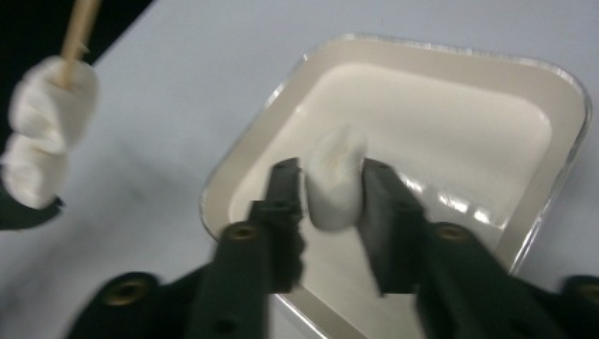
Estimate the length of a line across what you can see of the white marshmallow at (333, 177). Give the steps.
Physical size ~ 1.8 cm
Endpoints: (305, 175), (360, 179)
Size in pixels = sqrt((360 - 305)**2 + (179 - 175)**2) = 55 px
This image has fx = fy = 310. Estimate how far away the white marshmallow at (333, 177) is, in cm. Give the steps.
Depth = focal length * physical size / size in pixels = 310 * 1.8 / 55 = 10.1 cm
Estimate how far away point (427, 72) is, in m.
0.174
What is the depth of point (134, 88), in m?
0.318
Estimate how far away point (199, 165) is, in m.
0.221
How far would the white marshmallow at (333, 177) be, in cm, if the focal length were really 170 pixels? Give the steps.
Depth = focal length * physical size / size in pixels = 170 * 1.8 / 55 = 5.6 cm
